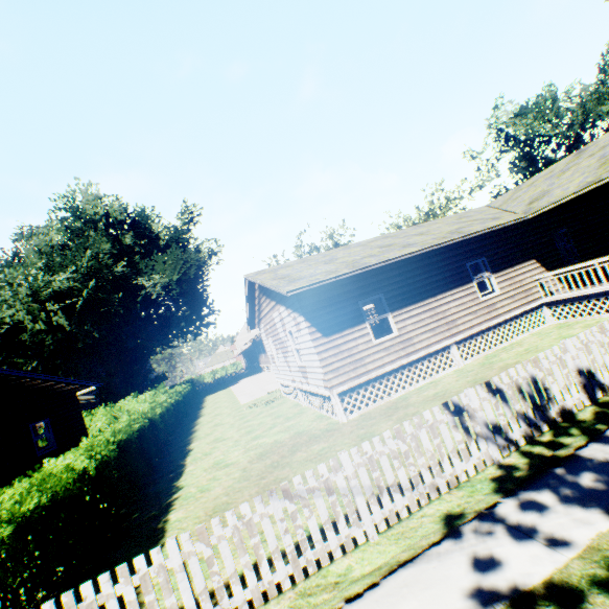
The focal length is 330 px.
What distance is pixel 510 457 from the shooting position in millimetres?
5700

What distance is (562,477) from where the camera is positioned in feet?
15.1

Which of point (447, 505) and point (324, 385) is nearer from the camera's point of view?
point (447, 505)

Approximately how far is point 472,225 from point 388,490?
11576 millimetres

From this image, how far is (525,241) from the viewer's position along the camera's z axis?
1428 centimetres

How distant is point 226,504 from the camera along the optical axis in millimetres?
8033

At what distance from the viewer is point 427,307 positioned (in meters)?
12.5

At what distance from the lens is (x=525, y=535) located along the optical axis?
153 inches

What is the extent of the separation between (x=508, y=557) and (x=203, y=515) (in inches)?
258

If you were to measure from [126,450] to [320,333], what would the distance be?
753 centimetres

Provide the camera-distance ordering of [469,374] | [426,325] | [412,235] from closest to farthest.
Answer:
1. [469,374]
2. [426,325]
3. [412,235]

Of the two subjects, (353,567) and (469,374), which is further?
(469,374)

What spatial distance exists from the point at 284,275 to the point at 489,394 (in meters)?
8.68

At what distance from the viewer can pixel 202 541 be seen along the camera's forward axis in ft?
14.3

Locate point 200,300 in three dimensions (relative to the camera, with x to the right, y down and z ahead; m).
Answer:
(-13.26, -0.53, 42.61)

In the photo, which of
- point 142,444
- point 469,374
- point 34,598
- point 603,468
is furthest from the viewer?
point 142,444

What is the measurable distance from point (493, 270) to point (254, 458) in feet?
38.1

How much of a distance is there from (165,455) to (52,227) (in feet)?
119

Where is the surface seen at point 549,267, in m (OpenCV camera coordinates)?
(10.64, -1.58, 14.37)

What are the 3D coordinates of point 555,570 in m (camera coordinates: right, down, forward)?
(2.50, 2.65, 3.35)

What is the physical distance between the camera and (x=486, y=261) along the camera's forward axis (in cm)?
1353

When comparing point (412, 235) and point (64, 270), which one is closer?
point (412, 235)

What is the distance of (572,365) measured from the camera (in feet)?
20.9
